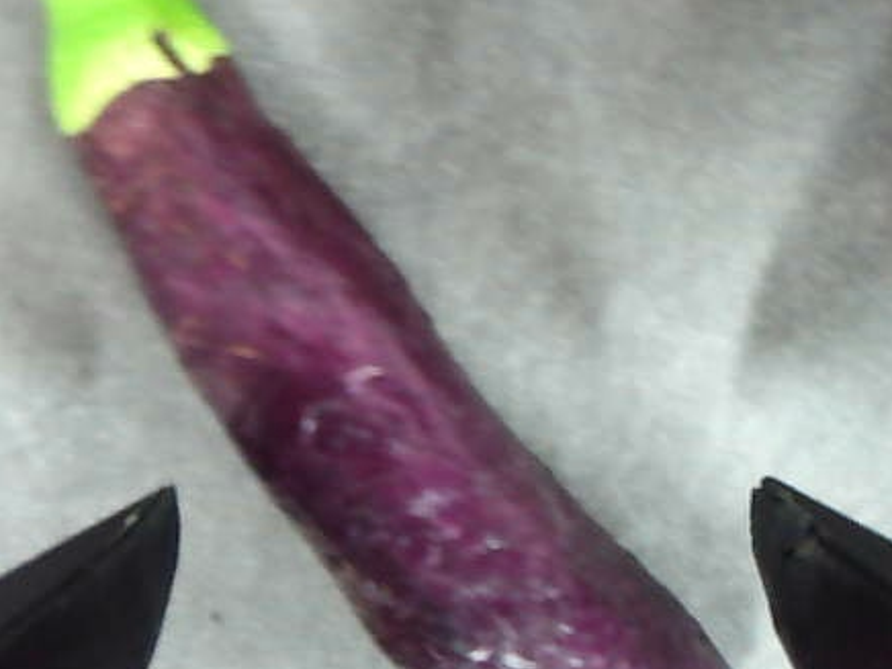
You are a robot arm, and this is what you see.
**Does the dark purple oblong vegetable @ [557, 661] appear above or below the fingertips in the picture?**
below

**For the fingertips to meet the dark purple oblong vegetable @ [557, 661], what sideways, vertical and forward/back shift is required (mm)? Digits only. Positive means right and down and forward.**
(12, 16, -11)

